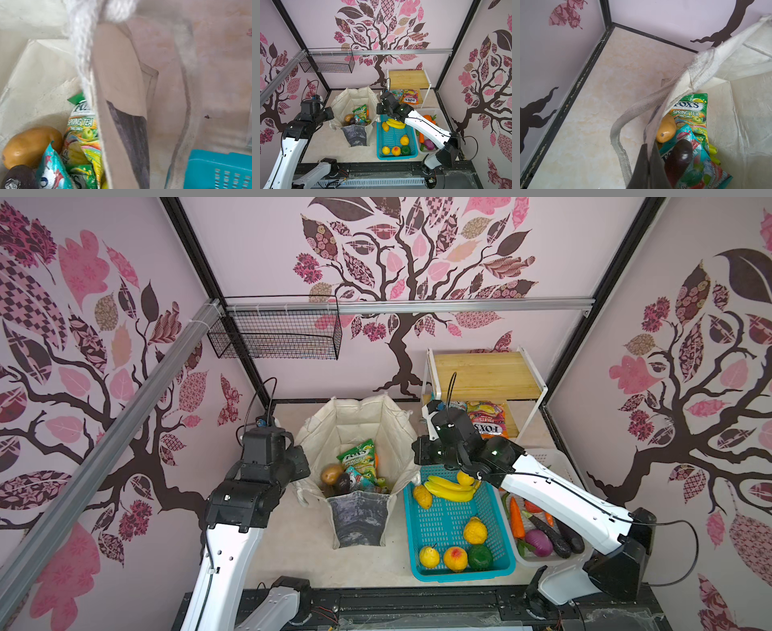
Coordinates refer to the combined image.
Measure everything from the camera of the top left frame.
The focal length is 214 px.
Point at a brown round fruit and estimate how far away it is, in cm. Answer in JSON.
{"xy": [30, 146], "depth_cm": 29.8}
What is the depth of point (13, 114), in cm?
29.6
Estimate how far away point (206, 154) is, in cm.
24.9
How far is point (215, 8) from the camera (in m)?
0.424
